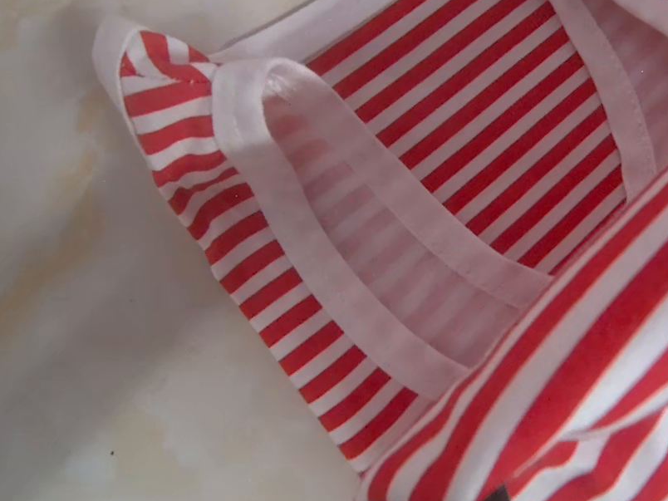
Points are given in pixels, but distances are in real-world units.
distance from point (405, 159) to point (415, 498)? about 4.1 inches
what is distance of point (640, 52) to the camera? about 6.6 inches
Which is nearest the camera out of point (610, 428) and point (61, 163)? point (610, 428)
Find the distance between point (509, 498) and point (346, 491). about 3.8 inches
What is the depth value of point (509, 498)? about 3.3 inches
